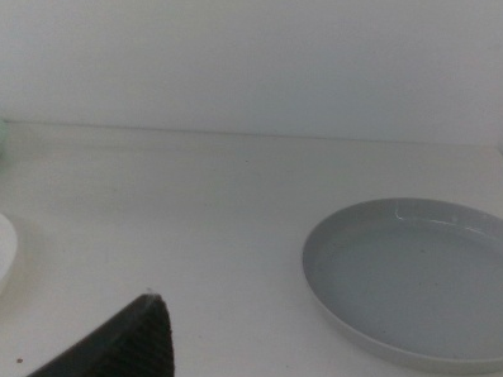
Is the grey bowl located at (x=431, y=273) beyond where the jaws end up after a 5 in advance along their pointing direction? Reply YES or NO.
YES
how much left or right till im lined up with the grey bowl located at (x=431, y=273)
Close to 76 mm right.
